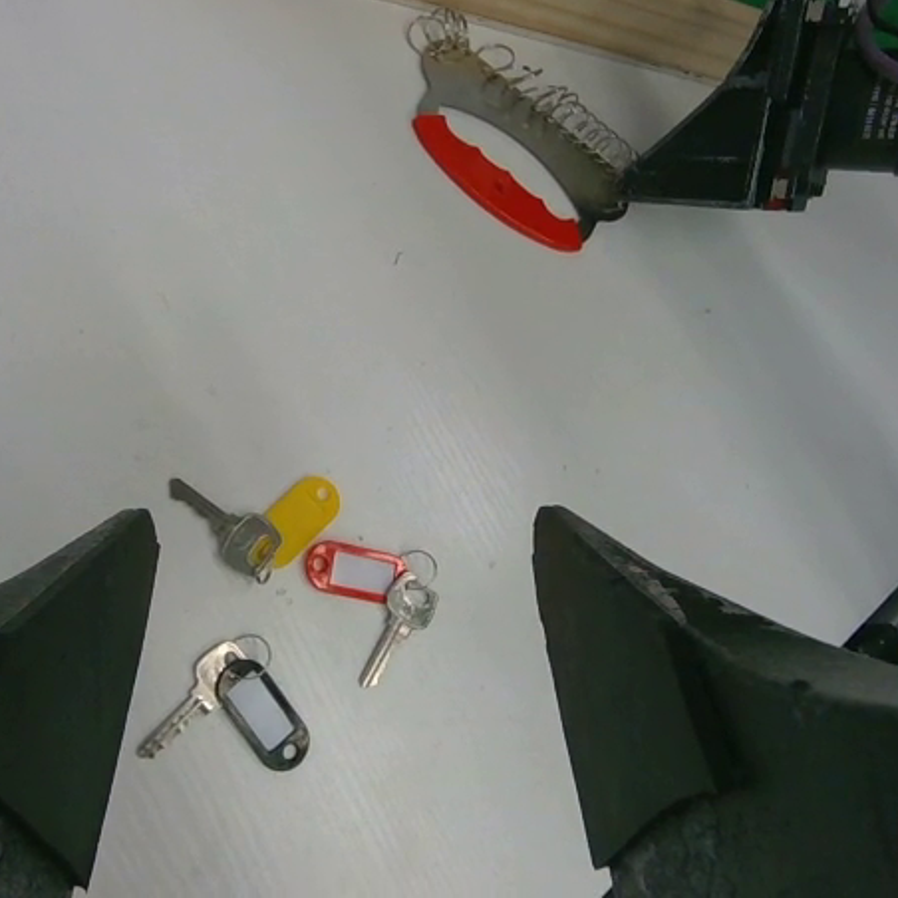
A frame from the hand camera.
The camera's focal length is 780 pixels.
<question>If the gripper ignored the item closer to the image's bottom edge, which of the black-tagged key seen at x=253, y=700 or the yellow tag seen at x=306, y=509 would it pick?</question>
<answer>The yellow tag</answer>
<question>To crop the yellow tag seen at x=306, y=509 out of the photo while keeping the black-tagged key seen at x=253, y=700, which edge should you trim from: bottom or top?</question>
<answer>Top</answer>
